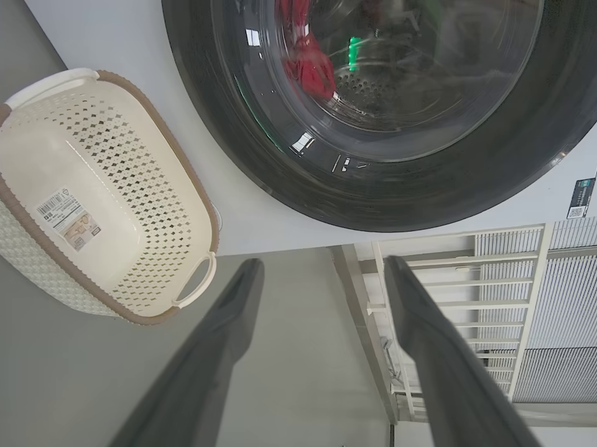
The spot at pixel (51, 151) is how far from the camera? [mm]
434 millimeters

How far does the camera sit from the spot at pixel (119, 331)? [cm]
49.3 centimeters

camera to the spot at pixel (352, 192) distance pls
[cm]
41.2 centimeters

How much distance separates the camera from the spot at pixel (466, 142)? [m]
0.355 meters

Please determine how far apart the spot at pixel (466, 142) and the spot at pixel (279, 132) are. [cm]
23.4 centimeters

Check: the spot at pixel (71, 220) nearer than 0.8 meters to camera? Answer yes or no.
yes

